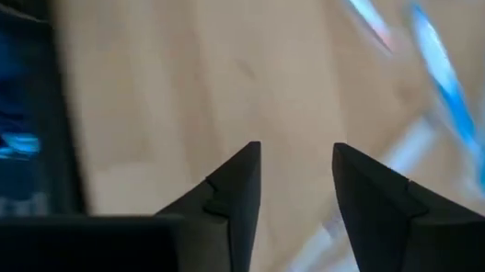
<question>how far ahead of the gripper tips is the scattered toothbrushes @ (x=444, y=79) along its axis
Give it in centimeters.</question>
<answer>12.6 cm</answer>
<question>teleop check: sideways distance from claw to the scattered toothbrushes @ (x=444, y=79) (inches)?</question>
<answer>right: 4.8 in</answer>
